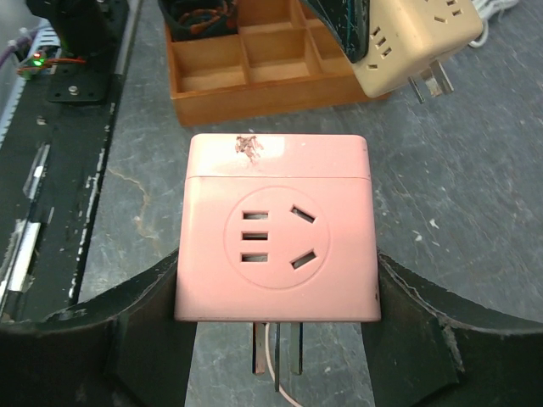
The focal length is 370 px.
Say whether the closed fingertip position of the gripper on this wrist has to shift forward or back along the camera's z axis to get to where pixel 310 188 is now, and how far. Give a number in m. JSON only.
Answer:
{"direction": "back", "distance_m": 0.038}

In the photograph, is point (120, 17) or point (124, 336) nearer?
point (124, 336)

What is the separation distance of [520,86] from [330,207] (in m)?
0.503

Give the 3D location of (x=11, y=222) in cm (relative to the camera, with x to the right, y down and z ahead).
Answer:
(-26.0, 1.9, 37.4)

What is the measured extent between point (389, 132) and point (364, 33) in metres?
0.248

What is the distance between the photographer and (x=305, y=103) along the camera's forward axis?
17.35 inches

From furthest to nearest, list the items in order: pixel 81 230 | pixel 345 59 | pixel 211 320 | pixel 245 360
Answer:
pixel 345 59 → pixel 81 230 → pixel 245 360 → pixel 211 320

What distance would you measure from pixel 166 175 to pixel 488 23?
0.512m

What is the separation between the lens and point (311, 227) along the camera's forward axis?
0.352 feet

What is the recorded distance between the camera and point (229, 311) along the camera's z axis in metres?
0.101

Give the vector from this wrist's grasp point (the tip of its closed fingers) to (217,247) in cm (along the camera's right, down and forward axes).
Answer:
(-1.9, -0.5, -4.4)

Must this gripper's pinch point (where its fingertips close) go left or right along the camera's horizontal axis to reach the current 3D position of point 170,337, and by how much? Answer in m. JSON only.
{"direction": "left", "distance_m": 0.031}

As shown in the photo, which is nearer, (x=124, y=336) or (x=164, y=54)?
(x=124, y=336)

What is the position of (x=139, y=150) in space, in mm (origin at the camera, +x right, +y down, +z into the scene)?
(-149, -60, 420)

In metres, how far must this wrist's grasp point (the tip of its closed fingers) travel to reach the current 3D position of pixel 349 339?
0.213

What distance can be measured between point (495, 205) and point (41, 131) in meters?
0.514

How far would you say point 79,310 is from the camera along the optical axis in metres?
0.080

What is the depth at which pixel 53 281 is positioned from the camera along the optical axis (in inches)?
13.73

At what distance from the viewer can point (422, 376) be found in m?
0.074

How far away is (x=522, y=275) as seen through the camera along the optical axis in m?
0.350

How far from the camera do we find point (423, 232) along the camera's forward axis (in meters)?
0.372

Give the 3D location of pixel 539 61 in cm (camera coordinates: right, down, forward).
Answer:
(37.2, -19.7, 49.3)

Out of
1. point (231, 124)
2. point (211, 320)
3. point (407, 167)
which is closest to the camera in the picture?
point (211, 320)

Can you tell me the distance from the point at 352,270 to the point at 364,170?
3.2cm

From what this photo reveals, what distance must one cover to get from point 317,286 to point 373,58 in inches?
6.16

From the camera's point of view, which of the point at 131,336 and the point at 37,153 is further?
the point at 37,153

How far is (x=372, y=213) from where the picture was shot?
0.111 m
